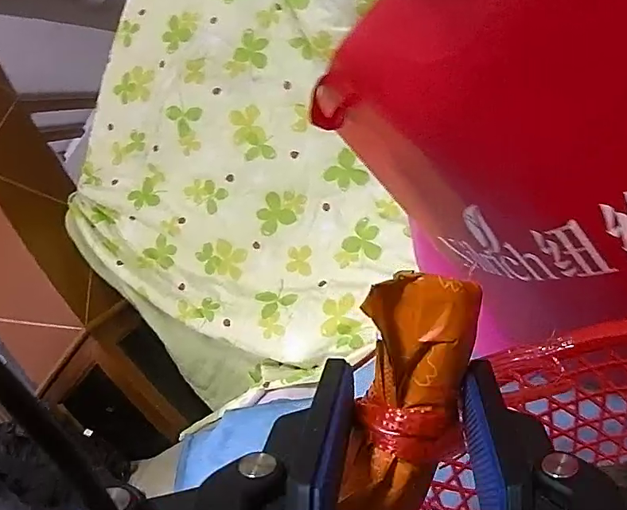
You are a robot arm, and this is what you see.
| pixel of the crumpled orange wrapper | <413, 389> |
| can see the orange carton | No |
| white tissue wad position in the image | Can't see any white tissue wad |
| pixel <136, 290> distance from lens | 122.6 cm |
